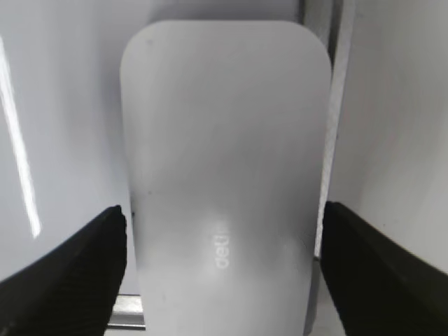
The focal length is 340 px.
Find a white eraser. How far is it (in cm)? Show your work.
Position in the image: (225, 140)
Opposite edges: (130, 178), (320, 178)
Apparent size = 320 - 130 = 190 px
Real size ~ 6.2 cm
Distance = focal length * real size / apparent size = 340 * 6.2 / 190 = 11.1 cm
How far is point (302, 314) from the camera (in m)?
0.128
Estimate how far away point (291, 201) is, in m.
0.112
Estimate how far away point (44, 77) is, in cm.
13.1
